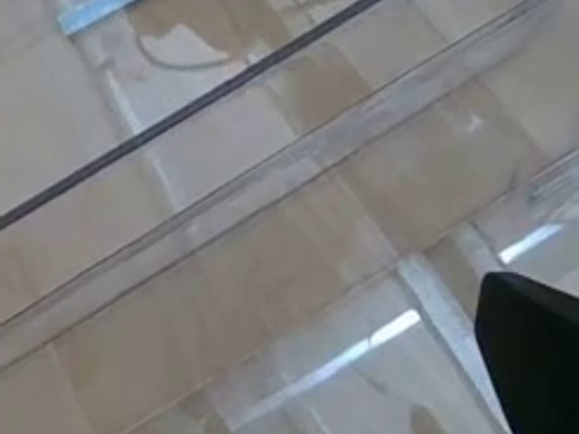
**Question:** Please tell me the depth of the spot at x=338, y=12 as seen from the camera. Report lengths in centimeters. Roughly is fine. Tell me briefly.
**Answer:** Approximately 23 cm.

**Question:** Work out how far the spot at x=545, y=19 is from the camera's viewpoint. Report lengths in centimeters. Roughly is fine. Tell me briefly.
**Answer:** Looks like 23 cm.

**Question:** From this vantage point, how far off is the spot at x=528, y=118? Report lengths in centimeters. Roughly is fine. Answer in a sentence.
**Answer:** I'd say 22 cm.

